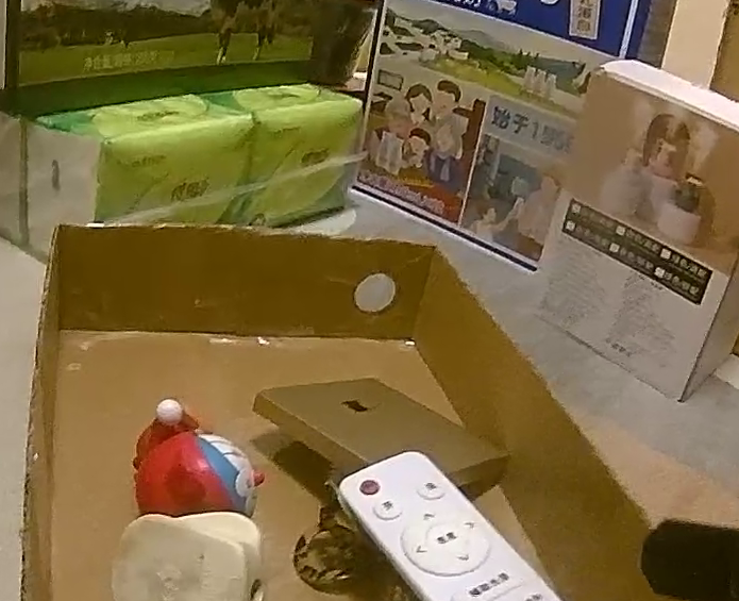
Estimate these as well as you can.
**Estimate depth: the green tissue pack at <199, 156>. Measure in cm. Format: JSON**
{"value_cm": 48.1}

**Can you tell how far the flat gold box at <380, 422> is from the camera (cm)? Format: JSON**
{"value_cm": 35.2}

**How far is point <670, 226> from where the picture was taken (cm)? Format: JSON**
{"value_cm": 47.2}

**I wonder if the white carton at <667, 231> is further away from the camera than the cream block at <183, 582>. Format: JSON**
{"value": true}

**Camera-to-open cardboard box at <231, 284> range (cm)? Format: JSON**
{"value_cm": 42.0}

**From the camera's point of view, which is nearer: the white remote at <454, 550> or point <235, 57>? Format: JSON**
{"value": "white remote at <454, 550>"}

